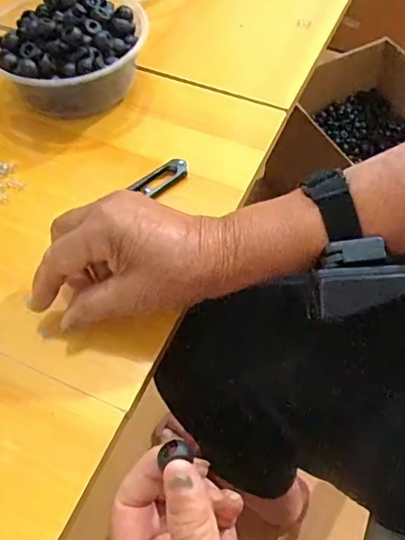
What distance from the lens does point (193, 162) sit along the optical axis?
1.382 feet

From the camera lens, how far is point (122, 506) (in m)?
0.264

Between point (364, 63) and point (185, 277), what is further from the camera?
point (364, 63)

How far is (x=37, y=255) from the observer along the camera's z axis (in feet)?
1.237

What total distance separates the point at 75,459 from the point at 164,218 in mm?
152

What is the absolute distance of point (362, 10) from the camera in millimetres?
1152

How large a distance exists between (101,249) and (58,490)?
0.457ft

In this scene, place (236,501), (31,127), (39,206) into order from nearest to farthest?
(236,501) < (39,206) < (31,127)

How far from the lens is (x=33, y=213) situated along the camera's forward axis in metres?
0.397

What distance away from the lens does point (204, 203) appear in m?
0.404

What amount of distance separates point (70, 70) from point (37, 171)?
86mm

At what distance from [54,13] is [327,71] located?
648mm

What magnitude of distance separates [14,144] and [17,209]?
7.2 cm

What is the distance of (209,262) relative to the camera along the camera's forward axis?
300mm

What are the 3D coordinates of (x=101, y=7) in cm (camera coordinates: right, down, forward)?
(-8.9, -23.1, 43.8)

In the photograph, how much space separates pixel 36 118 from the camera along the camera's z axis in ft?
1.489

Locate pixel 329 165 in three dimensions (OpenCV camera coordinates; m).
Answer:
(0.199, -0.163, 0.780)

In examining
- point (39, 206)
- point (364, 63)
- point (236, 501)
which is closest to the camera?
point (236, 501)

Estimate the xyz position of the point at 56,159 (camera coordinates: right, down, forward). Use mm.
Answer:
(-124, -94, 429)

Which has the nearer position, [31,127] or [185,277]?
[185,277]

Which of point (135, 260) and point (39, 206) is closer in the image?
point (135, 260)

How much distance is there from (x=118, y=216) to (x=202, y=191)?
0.129m

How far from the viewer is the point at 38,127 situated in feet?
1.469
